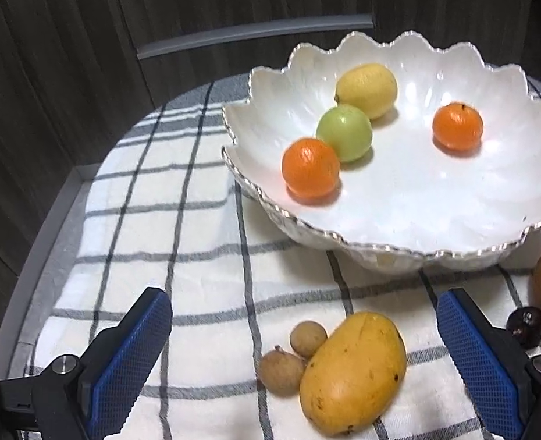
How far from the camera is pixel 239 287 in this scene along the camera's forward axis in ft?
0.804

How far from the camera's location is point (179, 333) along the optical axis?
0.749ft

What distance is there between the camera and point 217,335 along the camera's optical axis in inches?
8.82

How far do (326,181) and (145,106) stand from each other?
811mm

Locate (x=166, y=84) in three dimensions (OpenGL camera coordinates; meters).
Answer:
(-0.278, 0.348, -0.861)

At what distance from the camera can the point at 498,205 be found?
0.239m

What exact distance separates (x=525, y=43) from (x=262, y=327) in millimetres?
914

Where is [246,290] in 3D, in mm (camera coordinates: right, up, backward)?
(-17, -48, -242)

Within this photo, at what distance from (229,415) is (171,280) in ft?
0.360

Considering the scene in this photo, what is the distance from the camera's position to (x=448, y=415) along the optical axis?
0.162 m

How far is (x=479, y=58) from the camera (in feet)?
0.952

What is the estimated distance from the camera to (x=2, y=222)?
2.485 feet

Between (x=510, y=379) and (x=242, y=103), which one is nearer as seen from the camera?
(x=510, y=379)

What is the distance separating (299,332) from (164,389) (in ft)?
0.311

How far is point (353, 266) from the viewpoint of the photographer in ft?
0.795

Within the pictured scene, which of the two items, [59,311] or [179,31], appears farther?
[179,31]

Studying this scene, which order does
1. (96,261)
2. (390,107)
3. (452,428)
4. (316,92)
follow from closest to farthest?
(452,428) < (96,261) < (390,107) < (316,92)

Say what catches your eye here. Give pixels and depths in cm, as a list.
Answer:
- mango (353,374): 16.1 cm
